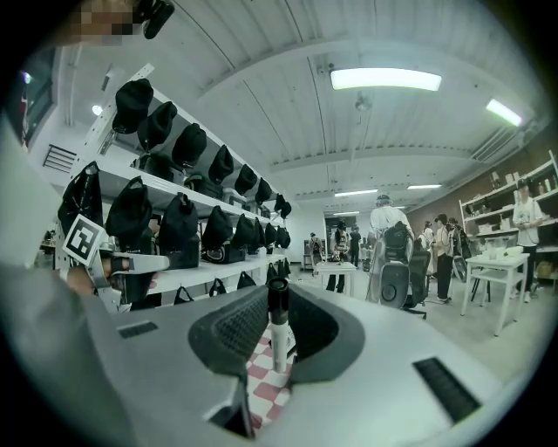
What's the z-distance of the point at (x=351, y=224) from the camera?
The range from the camera to the point at (x=351, y=224) is 451.1 centimetres.

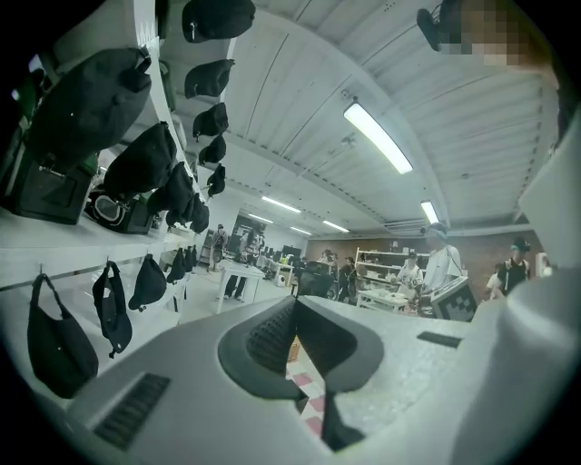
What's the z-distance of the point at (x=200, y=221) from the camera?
The range from the camera to the point at (x=200, y=221) is 105.7 centimetres.

